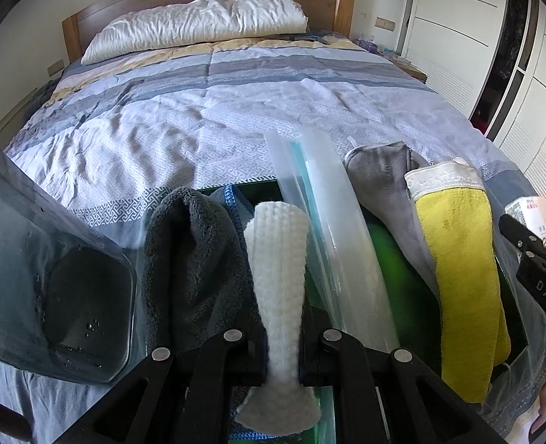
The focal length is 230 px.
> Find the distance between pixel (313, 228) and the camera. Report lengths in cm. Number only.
15.8
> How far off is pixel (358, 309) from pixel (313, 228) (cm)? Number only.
6.1
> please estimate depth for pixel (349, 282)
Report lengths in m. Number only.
0.140
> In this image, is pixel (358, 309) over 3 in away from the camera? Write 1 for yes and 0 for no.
1
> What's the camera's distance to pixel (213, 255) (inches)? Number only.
4.7
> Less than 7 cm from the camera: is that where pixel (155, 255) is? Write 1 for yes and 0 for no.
0
